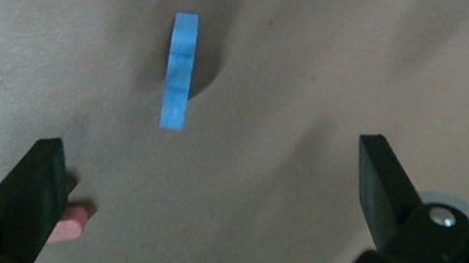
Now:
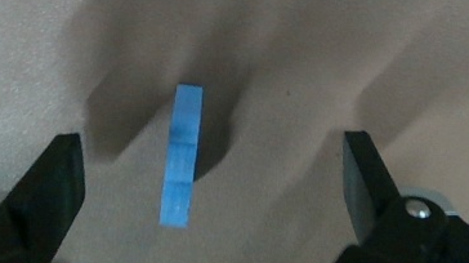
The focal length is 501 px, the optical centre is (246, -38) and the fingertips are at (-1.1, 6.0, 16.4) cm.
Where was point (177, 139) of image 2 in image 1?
[176, 51]
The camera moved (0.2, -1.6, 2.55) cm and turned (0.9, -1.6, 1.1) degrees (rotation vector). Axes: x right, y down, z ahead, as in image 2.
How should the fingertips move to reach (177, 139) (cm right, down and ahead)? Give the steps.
Match in image 1: (176, 51)
Lens distortion: small
With the camera's turn undone = (176, 51) rotated by (-0.9, 1.6, -1.1) degrees = (192, 60)
Parallax in y = 60 − 139 = -79 px
Pixels from centre = 60 − (-38) = 98 px
Depth = (focal length × move down − pixels from centre × move ahead) ÷ parallax = (501 × (-1.6) − 98 × 2.55) ÷ (-79) = (-801.6 − 249.9) ÷ (-79) = -1051.5 ÷ (-79) = 13.3 cm
Right of the camera = (x − centre x) × depth ÷ focal length = (177 − 246) × 13.3 ÷ 501 = -1.8 cm
Down from the camera = (y − centre y) × depth ÷ focal length = (139 − (-38)) × 13.3 ÷ 501 = 4.7 cm
From the fingertips = (right, down, depth) − fingertips = (-1.8, 4.7, 13.3) − (-1.1, 6.0, 16.4) = (-0.7, -1.3, -3.1) cm
Between the fingers? maybe
